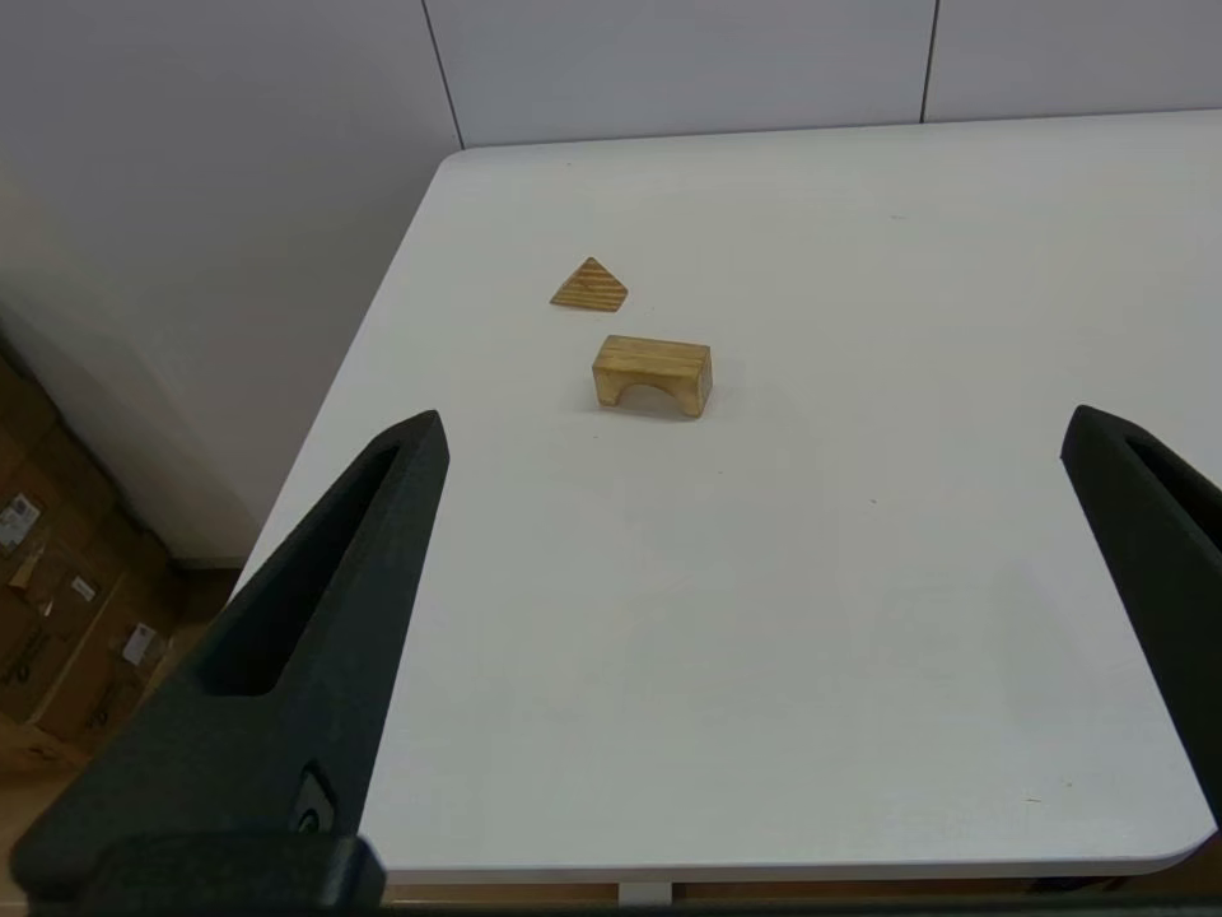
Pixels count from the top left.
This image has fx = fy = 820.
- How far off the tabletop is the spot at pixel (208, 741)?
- approx. 0.254 m
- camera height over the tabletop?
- approx. 0.318 m
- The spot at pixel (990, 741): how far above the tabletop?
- approx. 0.000 m
